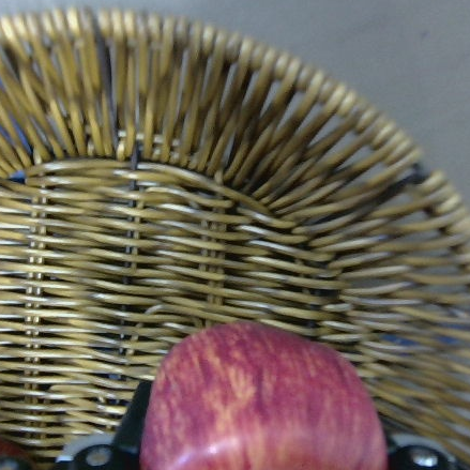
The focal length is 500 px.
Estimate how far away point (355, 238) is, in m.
0.179
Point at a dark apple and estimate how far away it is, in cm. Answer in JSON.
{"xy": [260, 418], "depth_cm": 10.3}
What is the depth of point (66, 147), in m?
0.181
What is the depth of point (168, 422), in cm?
11.1
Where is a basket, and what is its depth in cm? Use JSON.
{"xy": [85, 187], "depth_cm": 18.4}
